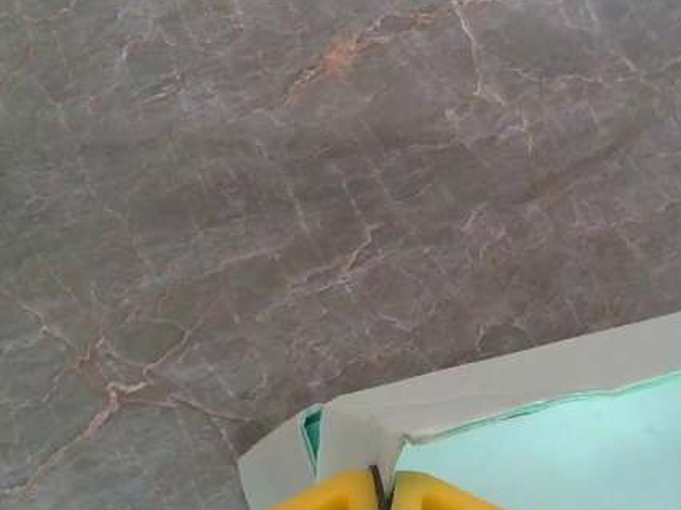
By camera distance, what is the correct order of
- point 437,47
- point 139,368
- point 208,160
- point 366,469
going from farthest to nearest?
1. point 437,47
2. point 208,160
3. point 139,368
4. point 366,469

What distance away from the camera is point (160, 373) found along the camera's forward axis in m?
0.214

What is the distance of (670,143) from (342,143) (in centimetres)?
16.1

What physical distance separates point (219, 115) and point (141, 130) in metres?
0.029

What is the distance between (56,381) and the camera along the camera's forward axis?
0.206 meters

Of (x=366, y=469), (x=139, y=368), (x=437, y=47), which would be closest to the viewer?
(x=366, y=469)

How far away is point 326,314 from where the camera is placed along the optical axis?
0.760 feet

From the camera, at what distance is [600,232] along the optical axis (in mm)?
269

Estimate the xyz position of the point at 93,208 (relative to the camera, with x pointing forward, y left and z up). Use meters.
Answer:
(0.220, 0.084, 0.016)

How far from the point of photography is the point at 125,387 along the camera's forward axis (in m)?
0.210

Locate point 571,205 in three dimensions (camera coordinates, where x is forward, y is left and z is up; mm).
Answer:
(268, -101, 21)

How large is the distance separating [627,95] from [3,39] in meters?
0.260

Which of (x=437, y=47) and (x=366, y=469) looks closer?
(x=366, y=469)

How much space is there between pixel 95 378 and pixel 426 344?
117mm

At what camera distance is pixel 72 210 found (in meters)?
0.219

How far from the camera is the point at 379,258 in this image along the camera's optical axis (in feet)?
0.793

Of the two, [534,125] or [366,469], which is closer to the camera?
[366,469]

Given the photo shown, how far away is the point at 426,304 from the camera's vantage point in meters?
0.242

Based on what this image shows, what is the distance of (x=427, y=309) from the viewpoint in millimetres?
242

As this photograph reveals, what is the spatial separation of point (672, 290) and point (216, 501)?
0.211m

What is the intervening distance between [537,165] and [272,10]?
127 millimetres

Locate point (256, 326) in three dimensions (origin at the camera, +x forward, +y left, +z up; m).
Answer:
(0.225, 0.029, -0.026)

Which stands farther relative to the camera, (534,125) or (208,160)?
(534,125)
